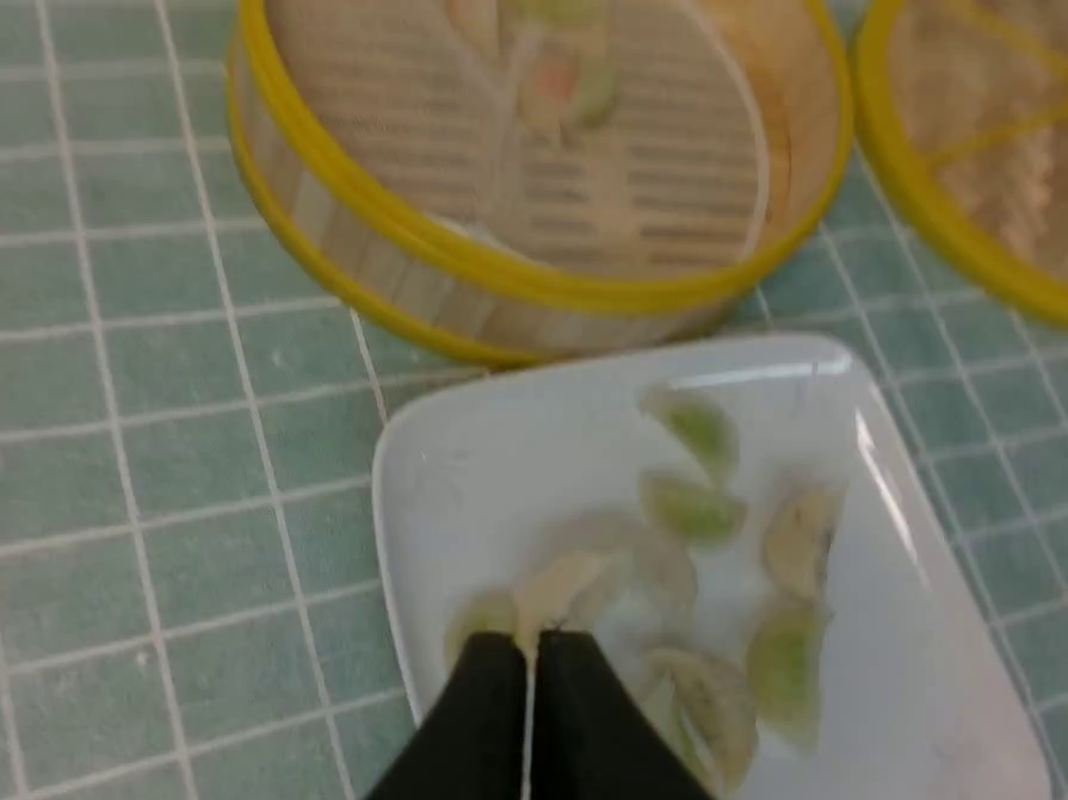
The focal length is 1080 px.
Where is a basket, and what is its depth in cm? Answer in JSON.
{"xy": [545, 222], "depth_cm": 45.7}
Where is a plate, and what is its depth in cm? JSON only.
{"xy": [524, 448], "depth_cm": 42.4}
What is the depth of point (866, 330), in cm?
52.7
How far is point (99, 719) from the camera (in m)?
0.35
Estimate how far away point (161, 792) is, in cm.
35.0
